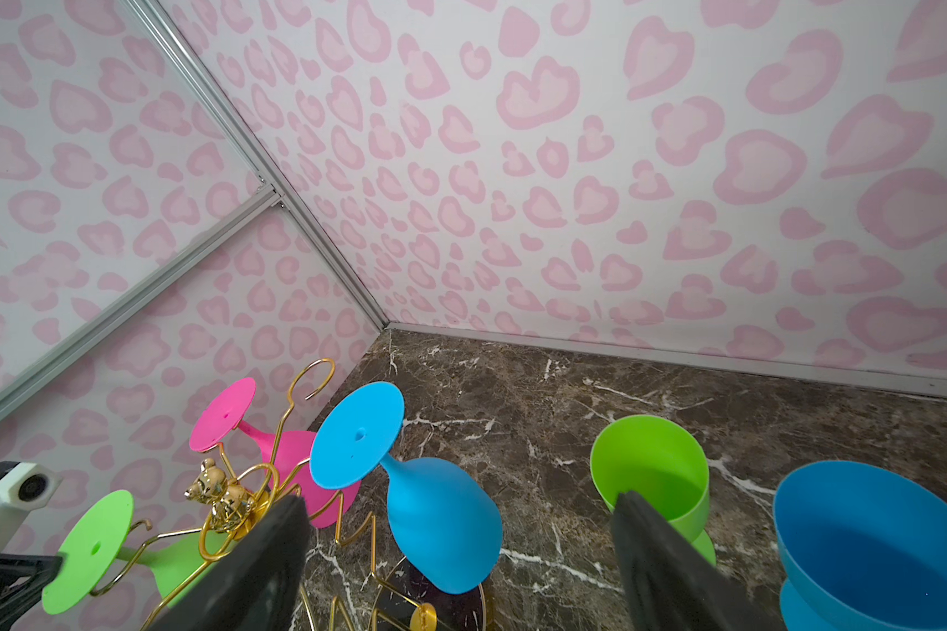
* **the wide blue cup @ x=886, y=562 sideways distance from gripper:** Right by 28.6cm.
* **the wide blue cup @ x=886, y=562 forward distance from tips along the approach axis:** 8.2cm.
